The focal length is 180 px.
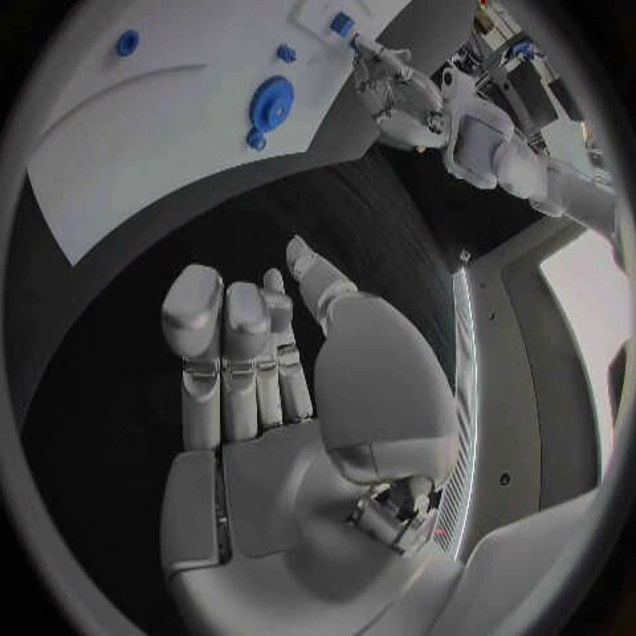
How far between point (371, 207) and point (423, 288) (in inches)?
29.01

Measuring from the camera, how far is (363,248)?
3.567ft

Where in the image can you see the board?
[174,126]

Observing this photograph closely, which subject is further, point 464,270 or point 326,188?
point 464,270

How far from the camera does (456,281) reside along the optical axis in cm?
212.4

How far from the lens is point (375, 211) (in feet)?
4.423

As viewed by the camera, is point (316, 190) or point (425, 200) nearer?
point (316, 190)

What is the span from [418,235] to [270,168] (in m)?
2.049

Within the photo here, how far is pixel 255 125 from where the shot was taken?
156 mm

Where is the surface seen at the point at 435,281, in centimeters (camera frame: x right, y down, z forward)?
(134.0, -31.4, 167.3)

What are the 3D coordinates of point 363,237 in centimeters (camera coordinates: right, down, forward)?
(34.1, -42.8, 112.7)

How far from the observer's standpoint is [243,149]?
0.185 metres

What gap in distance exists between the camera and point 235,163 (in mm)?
196

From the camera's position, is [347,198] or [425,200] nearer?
[347,198]

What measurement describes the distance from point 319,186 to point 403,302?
854 millimetres

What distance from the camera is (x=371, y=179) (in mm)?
1536

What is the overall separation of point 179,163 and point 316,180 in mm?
1101

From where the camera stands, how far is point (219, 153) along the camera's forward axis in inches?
6.31
